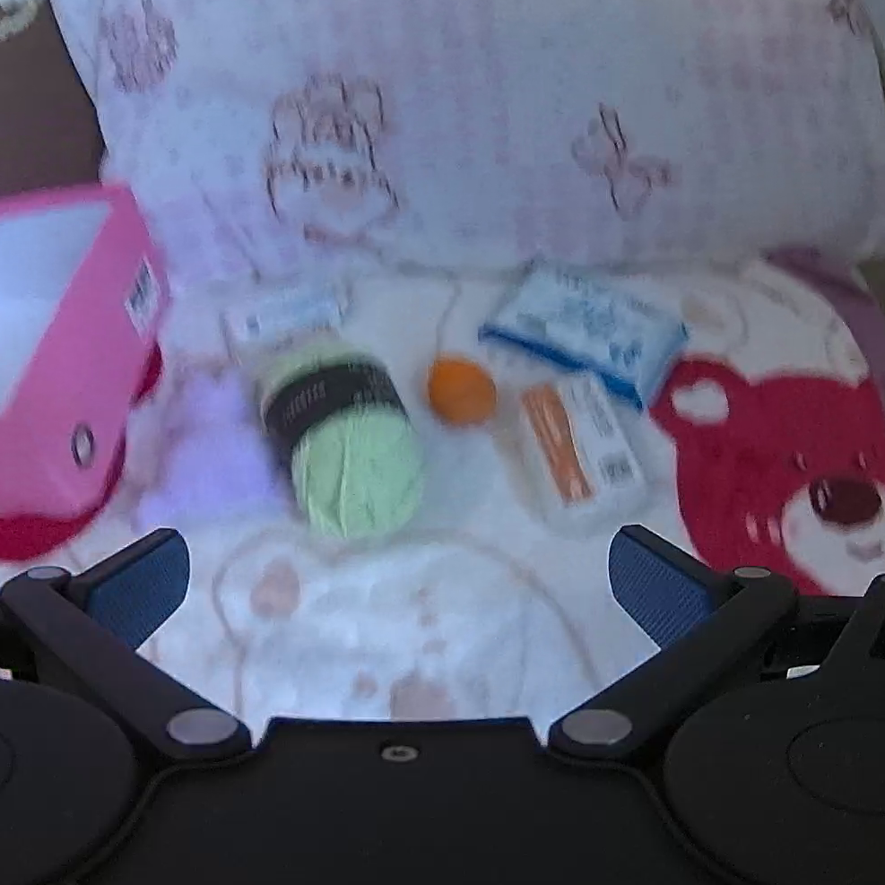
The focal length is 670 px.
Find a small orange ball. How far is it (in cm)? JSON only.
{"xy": [460, 391], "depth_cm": 39.4}
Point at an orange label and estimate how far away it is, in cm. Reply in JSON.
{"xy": [569, 465], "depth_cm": 35.0}
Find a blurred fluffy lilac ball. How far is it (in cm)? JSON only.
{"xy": [209, 445], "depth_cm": 41.4}
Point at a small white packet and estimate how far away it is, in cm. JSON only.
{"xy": [285, 312], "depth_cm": 45.7}
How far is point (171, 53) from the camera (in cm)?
44.5
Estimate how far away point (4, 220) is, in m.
0.441
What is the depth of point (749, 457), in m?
0.363
